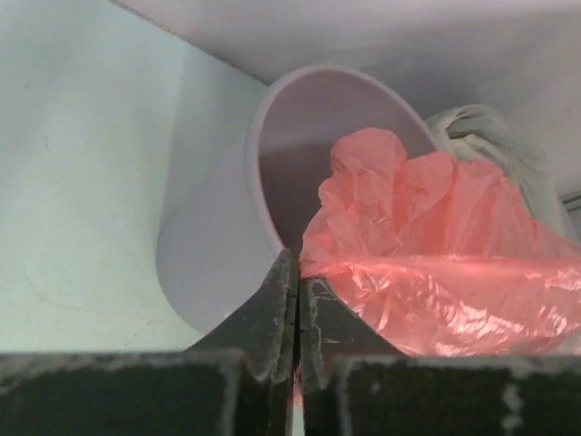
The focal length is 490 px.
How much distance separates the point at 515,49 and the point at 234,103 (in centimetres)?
41.0

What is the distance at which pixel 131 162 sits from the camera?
0.59m

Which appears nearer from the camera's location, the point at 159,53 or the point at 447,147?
the point at 447,147

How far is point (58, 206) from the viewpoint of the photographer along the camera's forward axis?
1.746 feet

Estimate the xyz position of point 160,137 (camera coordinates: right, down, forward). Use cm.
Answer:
(-16.6, -10.3, 62.8)

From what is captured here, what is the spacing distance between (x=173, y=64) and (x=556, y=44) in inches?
21.03

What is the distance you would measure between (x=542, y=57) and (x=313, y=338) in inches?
29.21

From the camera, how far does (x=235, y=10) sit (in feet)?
2.14

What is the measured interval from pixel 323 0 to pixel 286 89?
280mm

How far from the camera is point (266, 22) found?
0.67m

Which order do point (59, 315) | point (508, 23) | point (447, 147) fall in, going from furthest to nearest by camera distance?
point (508, 23), point (447, 147), point (59, 315)

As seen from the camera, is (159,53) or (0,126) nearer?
(0,126)

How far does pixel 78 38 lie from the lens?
0.60m

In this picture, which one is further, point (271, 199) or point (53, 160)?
point (271, 199)

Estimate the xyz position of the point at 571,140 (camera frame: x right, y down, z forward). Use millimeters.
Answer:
(499, -138, 843)

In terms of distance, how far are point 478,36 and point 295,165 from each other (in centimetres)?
32.3

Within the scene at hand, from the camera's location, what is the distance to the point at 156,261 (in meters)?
0.57

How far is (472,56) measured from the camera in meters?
0.69

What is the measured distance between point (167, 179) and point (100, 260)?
5.20 inches

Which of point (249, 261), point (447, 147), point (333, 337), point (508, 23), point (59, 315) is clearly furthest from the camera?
point (508, 23)

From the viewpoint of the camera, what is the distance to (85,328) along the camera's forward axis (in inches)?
20.10

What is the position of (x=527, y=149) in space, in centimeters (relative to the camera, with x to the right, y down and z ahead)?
(30.8, -9.0, 62.1)

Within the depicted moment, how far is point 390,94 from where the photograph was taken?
0.48 meters
